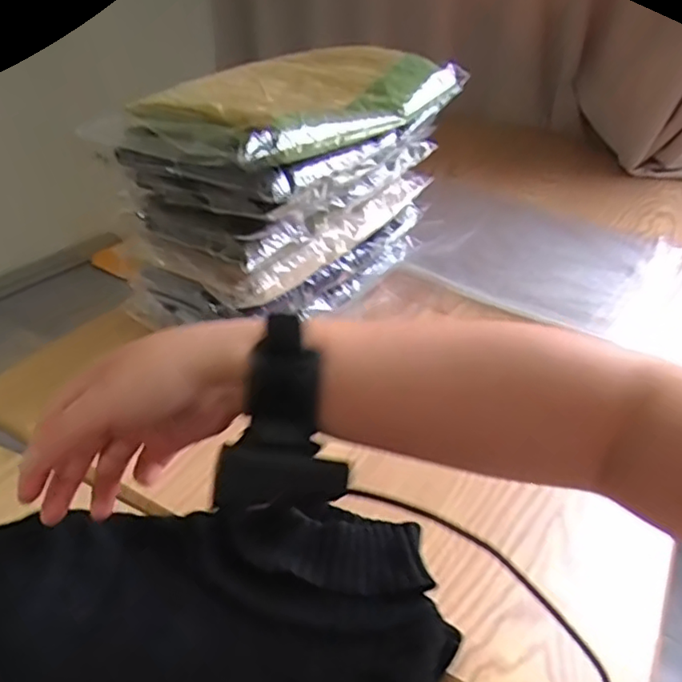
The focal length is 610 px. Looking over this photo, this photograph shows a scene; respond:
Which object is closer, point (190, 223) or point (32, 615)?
point (32, 615)

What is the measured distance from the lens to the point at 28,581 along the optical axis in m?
0.40

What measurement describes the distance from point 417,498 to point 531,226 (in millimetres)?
630

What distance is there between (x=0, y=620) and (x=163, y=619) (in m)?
0.10

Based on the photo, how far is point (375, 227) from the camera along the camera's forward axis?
0.64 m

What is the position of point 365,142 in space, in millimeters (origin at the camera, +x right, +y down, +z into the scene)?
(21, -171, 521)

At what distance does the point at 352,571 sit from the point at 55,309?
5.290 ft

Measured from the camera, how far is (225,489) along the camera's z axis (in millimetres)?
306

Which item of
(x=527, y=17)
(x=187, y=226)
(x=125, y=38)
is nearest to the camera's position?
(x=187, y=226)

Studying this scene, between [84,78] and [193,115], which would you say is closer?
[193,115]

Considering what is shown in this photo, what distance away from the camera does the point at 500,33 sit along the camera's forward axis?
3.837 ft

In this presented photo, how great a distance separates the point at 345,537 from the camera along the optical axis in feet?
1.39

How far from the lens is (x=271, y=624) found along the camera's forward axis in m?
0.38

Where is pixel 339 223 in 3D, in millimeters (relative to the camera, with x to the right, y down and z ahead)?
(-1, -114, 589)

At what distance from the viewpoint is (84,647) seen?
1.210 feet

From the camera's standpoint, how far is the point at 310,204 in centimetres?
53.2

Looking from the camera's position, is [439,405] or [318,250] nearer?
[439,405]

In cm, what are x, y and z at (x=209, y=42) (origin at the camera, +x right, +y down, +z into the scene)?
(-34.0, -77.1, 156.4)

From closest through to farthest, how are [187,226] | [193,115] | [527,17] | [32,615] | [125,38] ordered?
[32,615] < [193,115] < [187,226] < [527,17] < [125,38]

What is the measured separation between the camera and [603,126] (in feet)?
3.94

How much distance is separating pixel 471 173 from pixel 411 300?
2.606 ft

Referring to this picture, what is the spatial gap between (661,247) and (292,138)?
64.9 centimetres

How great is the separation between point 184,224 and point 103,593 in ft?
0.98
